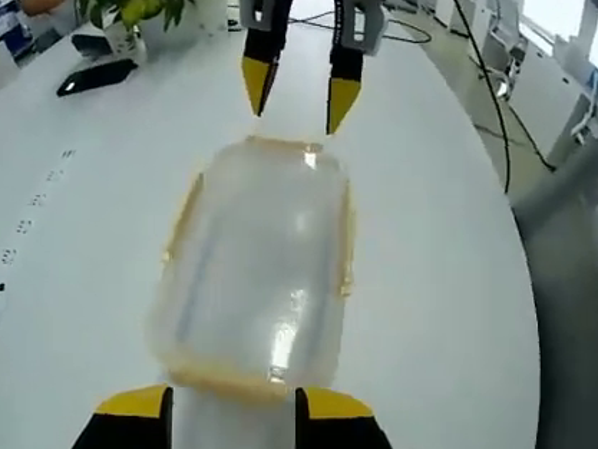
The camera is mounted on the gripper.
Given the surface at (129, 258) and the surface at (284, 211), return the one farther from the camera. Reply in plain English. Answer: The surface at (284, 211) is the more distant one.
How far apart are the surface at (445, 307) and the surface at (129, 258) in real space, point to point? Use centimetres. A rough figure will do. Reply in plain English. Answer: Approximately 29 centimetres.
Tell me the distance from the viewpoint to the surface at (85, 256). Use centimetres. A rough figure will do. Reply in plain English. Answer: I'd say 24 centimetres.
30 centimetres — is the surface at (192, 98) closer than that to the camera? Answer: nope
